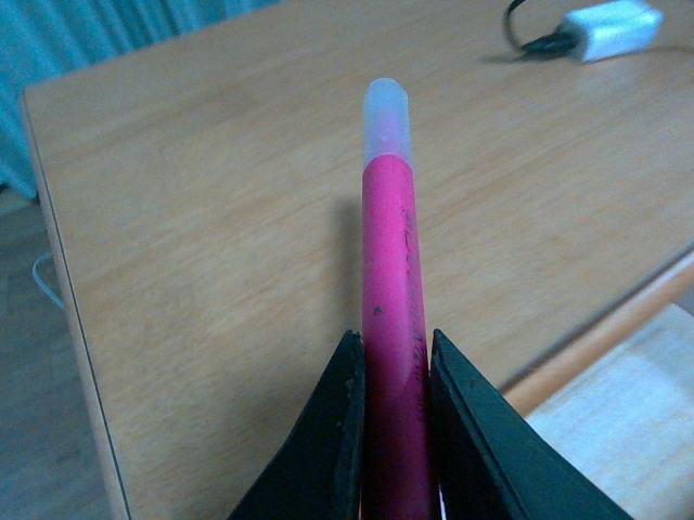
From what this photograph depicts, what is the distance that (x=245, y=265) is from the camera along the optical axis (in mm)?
203

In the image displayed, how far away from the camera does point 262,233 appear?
216 mm

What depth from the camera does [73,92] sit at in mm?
338

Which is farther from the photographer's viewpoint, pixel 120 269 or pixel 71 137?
pixel 71 137

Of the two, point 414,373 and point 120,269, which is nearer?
point 414,373

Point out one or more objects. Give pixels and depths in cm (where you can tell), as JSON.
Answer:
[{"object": "small white charger", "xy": [609, 26], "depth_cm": 27.6}, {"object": "pink marker", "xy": [390, 272], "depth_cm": 10.4}, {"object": "worktop", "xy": [196, 217], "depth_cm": 22.9}, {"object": "black cable", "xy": [541, 44]}]

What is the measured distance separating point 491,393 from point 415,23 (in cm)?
36.2

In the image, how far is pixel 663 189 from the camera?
0.212 metres

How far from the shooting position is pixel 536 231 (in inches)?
7.93

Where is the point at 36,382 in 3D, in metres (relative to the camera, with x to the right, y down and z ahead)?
(-0.555, 0.210, 0.766)

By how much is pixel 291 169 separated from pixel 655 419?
339 millimetres

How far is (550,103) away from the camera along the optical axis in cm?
26.6

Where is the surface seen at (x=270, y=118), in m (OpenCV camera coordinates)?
(-0.050, -0.098, 0.285)

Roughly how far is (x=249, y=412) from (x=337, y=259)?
7.8cm

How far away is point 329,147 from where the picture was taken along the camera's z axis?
10.16 inches

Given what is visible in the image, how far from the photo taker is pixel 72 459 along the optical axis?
680mm

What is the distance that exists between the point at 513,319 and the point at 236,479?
0.120 metres

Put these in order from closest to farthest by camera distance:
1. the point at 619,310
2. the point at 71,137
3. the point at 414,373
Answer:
the point at 414,373, the point at 619,310, the point at 71,137
